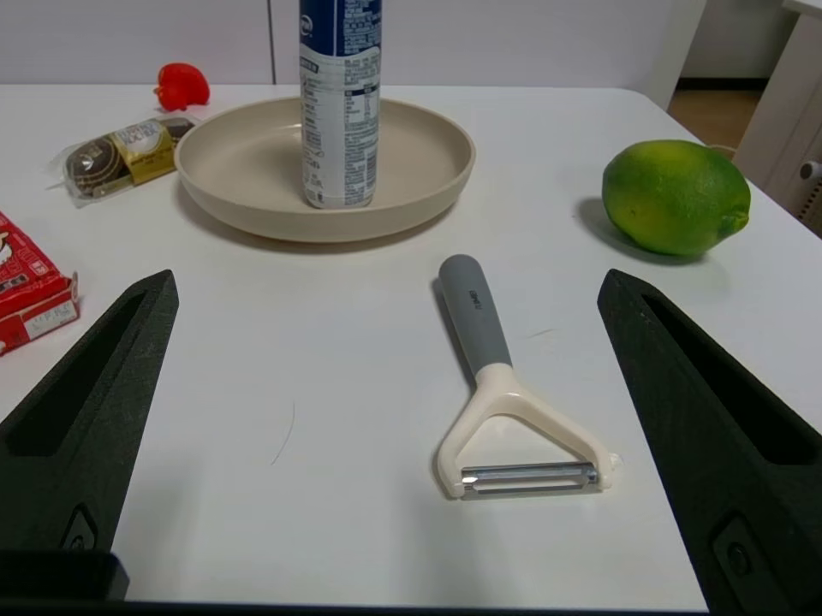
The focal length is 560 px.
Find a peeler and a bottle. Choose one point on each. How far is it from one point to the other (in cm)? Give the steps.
Peeler: pixel (503, 396), depth ≈ 23.4 cm
Bottle: pixel (336, 52), depth ≈ 30.8 cm
Offset across the image ≈ 19.3 cm
Depth offset = 30.8 - 23.4 = 7.4 cm
Distance = √(offset across the image² + depth offset²) = √(19.3² + 7.4²) = 20.7 cm
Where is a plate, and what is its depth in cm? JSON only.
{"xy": [241, 152], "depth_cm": 44.7}
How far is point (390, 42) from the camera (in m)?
0.591
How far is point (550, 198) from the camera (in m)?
0.406
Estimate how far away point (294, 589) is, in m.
0.186
